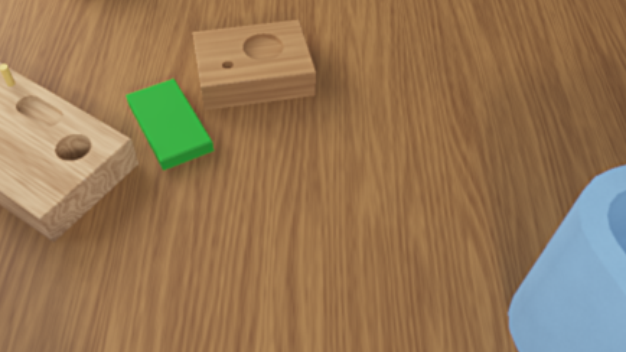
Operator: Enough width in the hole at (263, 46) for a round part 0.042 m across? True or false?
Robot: false
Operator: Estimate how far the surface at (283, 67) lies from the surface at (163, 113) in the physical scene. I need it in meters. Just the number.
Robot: 0.069
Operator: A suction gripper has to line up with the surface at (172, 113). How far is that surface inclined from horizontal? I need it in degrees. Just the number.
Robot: 0
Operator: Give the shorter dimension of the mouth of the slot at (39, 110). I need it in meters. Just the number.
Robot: 0.013
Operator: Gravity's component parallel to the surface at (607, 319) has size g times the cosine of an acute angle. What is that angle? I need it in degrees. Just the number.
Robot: 0
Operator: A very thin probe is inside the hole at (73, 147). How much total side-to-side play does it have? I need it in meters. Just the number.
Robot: 0.017
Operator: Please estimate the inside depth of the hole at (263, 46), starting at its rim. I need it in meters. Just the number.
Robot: 0.003
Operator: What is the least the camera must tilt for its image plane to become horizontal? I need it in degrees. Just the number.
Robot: 38
